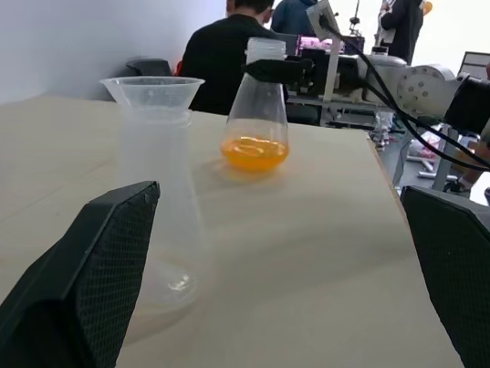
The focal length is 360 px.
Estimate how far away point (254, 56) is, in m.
0.393
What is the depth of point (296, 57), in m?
0.398
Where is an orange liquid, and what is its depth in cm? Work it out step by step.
Position in the image: (248, 153)
Endpoints: (221, 149), (283, 159)
Span in the image = √((283 − 221)² + (159 − 149)²) = 63 px
True span ≈ 8.0 cm
Distance = focal length × true span ÷ span in the image = 360 × 8.0 ÷ 63 = 45.7 cm
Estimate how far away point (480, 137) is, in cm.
36.8
